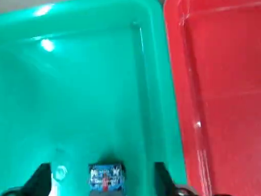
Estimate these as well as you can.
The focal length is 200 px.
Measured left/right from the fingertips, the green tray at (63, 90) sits 54mm left.
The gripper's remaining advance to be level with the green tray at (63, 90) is 92mm.
